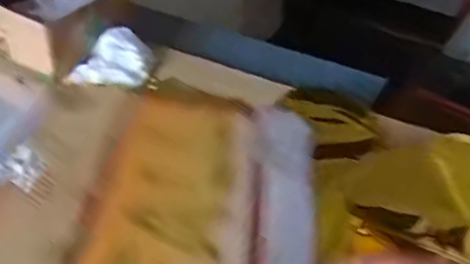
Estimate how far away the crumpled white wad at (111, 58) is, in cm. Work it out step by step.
Opposite edges: (69, 75), (150, 74)
Physical size: about 8.6 cm
Size in pixels = sqrt((150 - 69)^2 + (75 - 74)^2) = 81 px
Focal length: about 580 px
Depth = focal length * physical size / size in pixels = 580 * 8.6 / 81 = 61.6 cm
